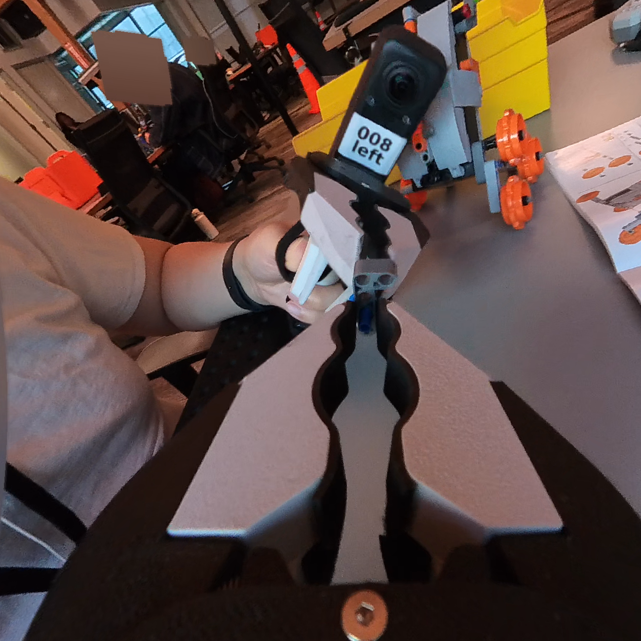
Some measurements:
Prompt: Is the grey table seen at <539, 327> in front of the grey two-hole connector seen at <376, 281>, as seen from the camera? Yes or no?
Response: No

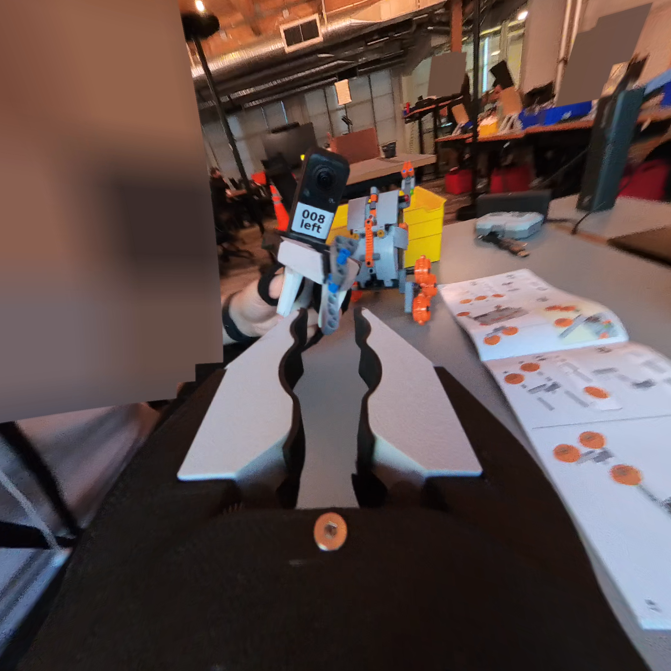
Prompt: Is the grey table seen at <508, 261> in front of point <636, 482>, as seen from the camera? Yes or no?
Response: No

